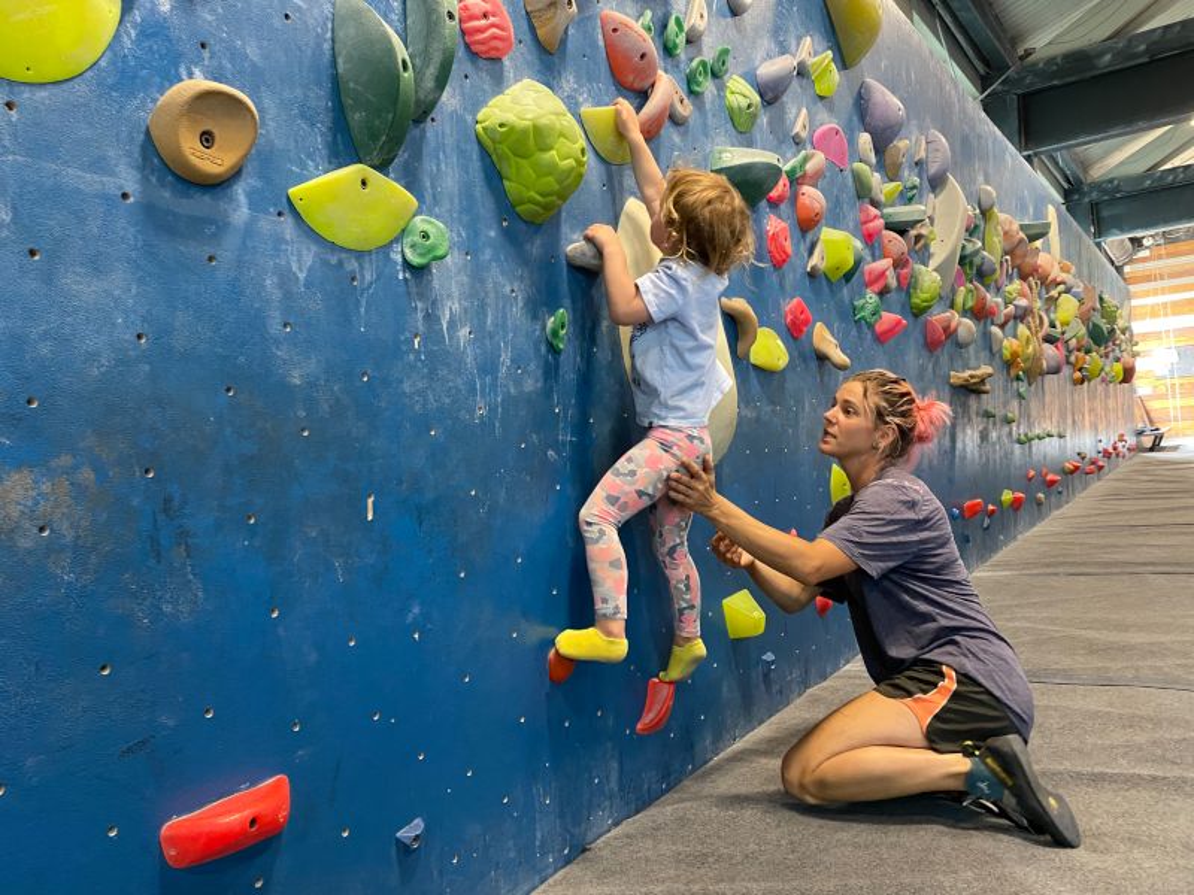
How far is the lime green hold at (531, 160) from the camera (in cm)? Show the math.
Endpoints: (505, 89), (563, 206)
Physical size ≈ 19.7 cm
Apparent size = √((563 - 505)² + (206 - 89)²) = 131 px
Focal length ≈ 950 px
Distance from the camera = focal length × physical size / apparent size = 950 × 19.7 / 131 = 142.9 cm
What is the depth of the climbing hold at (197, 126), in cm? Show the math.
Endpoints: (147, 130), (259, 130)
Physical size ≈ 11.4 cm
Apparent size = 259 - 147 = 112 px
Distance from the camera = focal length × physical size / apparent size = 950 × 11.4 / 112 = 96.7 cm
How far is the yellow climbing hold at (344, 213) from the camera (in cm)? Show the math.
Endpoints: (288, 200), (417, 201)
Physical size ≈ 15.8 cm
Apparent size = √((417 - 288)² + (201 - 200)²) = 129 px
Distance from the camera = focal length × physical size / apparent size = 950 × 15.8 / 129 = 116.4 cm
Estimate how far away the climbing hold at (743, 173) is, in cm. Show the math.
Endpoints: (713, 149), (766, 198)
Physical size ≈ 15.2 cm
Apparent size = √((766 - 713)² + (198 - 149)²) = 72 px
Distance from the camera = focal length × physical size / apparent size = 950 × 15.2 / 72 = 200.6 cm
